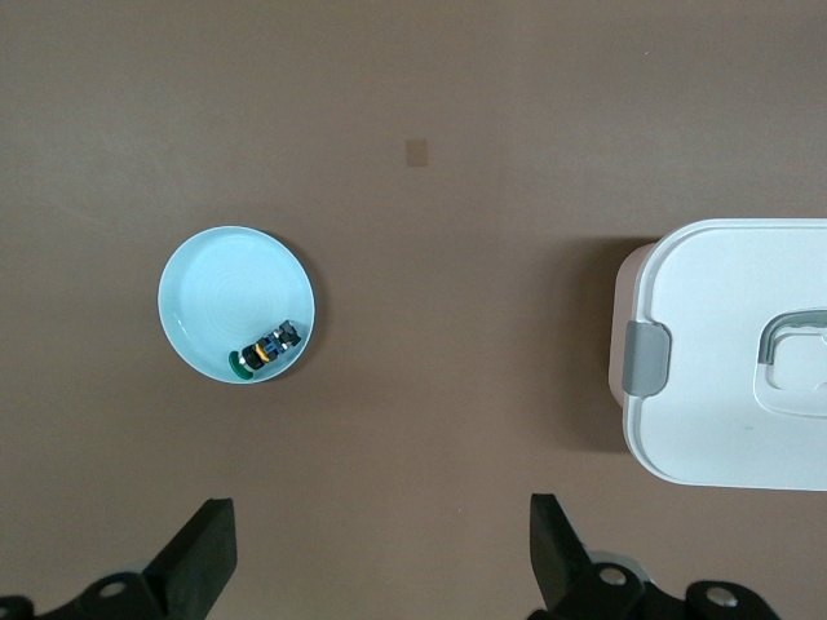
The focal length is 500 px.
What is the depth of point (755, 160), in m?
0.541
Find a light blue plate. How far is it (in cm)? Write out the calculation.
Location: (234, 283)
Opposite edges: (179, 248), (293, 362)
Size in the image = sqrt((293 - 179)**2 + (362 - 248)**2) = 161 px
Real size ~ 18.7 cm
Depth = focal length * real size / size in the image = 500 * 18.7 / 161 = 58.1 cm
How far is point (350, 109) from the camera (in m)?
0.555
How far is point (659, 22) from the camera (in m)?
0.524
